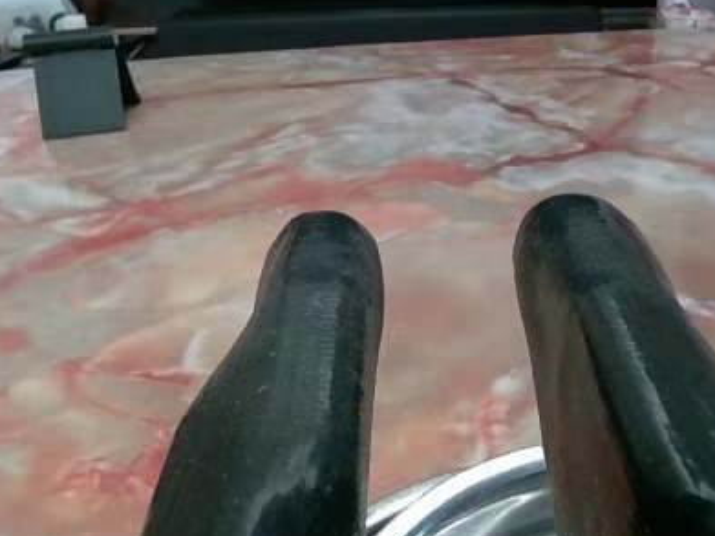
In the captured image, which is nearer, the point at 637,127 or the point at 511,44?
the point at 637,127

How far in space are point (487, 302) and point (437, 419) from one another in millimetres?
81

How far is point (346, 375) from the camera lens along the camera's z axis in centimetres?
6.8

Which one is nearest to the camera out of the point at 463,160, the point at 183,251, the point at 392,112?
the point at 183,251

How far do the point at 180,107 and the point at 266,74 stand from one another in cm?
11.3

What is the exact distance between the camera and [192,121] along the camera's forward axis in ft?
2.005

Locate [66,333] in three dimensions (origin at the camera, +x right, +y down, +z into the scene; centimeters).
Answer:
(-13.3, 3.0, 35.3)

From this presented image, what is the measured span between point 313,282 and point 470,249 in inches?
12.29

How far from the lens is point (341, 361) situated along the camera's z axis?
7.0 centimetres

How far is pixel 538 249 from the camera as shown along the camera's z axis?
96mm

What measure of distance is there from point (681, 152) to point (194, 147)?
34.6 centimetres

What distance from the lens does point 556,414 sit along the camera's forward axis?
88 mm

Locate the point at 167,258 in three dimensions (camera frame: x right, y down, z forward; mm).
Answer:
(-102, -5, 407)

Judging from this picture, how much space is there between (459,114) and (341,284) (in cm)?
51.4

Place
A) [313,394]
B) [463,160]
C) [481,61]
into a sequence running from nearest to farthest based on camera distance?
1. [313,394]
2. [463,160]
3. [481,61]

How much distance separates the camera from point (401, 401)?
0.291 metres

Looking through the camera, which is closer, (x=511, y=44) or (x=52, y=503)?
(x=52, y=503)

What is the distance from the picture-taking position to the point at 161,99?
672mm

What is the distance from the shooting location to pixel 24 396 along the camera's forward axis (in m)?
0.316

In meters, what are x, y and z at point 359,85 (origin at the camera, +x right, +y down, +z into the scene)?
(0.002, -0.167, 0.668)

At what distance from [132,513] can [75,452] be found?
0.136ft

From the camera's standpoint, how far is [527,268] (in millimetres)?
101

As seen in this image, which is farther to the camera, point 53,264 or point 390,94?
point 390,94
